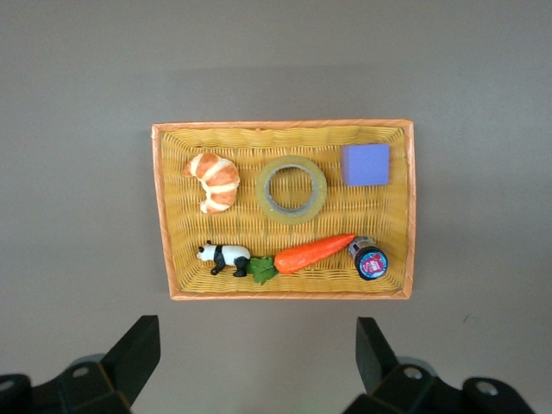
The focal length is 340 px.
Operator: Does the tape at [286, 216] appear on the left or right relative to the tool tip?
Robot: Right, no doubt.
